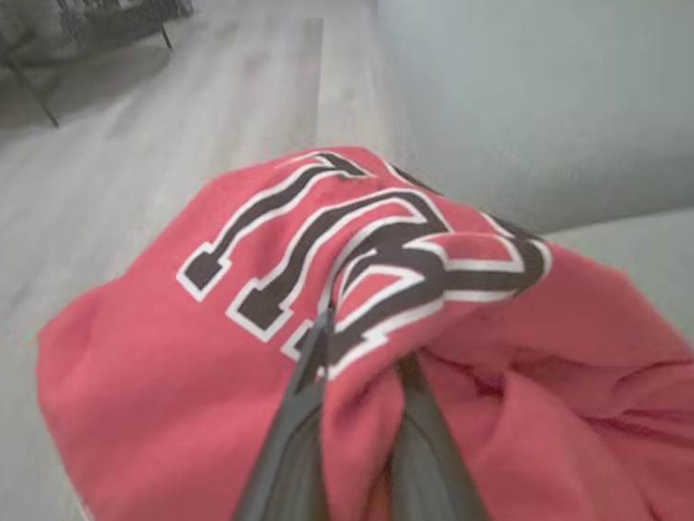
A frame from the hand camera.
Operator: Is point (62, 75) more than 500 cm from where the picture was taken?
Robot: no
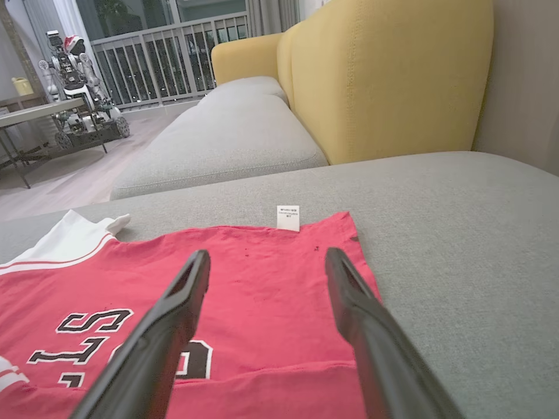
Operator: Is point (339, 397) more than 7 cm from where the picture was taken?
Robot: yes
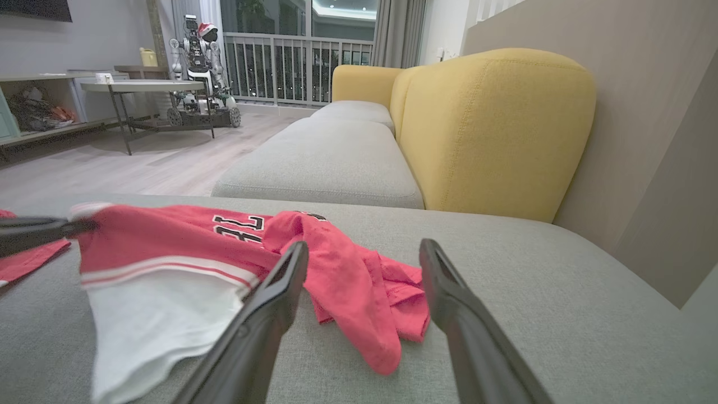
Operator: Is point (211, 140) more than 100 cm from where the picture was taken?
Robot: yes
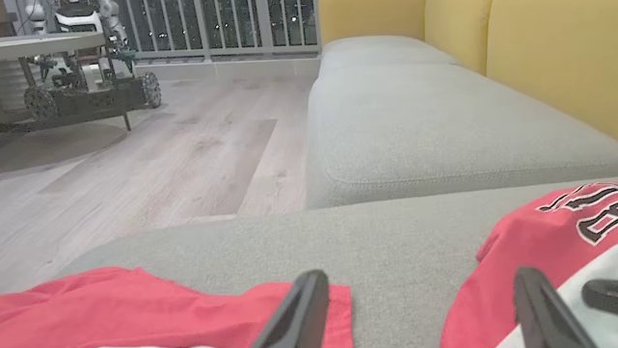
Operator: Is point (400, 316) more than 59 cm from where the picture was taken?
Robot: no
